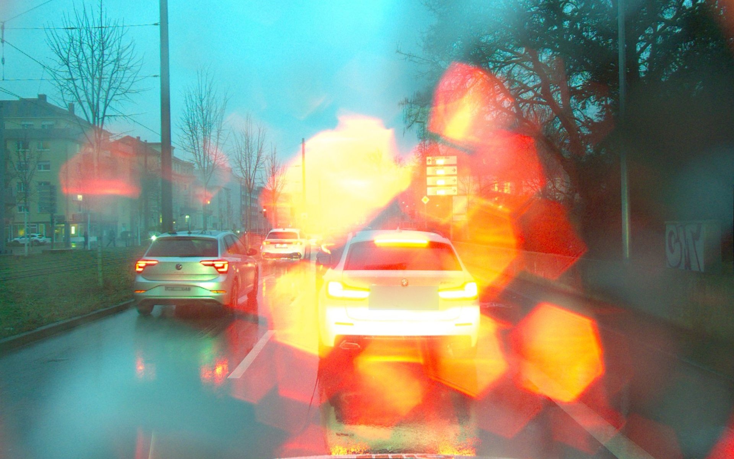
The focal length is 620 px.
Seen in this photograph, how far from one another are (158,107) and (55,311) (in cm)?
1015

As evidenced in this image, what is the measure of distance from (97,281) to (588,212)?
13.5m

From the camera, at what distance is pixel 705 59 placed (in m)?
8.41

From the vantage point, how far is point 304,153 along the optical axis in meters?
61.1

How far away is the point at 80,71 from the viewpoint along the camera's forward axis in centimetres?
1373

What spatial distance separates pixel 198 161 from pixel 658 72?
17023 mm

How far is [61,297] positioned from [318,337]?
9.18 meters

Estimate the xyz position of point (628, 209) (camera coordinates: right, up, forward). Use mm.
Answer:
(5076, 320, 12268)

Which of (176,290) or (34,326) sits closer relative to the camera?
(34,326)

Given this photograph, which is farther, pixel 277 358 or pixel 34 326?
pixel 34 326

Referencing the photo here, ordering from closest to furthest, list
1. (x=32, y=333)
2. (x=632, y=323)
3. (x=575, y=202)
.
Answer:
(x=32, y=333)
(x=632, y=323)
(x=575, y=202)

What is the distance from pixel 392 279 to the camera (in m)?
6.33

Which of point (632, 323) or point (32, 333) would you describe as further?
point (632, 323)

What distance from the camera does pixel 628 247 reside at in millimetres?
12298

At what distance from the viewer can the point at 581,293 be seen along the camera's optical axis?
512 inches

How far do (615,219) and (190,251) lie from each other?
33.0 ft

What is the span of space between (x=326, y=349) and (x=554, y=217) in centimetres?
1410

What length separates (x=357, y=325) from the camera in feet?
20.6

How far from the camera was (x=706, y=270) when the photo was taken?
10.2 m

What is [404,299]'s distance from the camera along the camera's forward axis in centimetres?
633

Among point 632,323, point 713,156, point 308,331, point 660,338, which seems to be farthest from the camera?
point 632,323

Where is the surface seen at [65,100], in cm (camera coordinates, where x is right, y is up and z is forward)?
(-659, 256, 1322)

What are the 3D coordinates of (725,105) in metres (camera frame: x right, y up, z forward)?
(4.74, 1.54, 8.29)
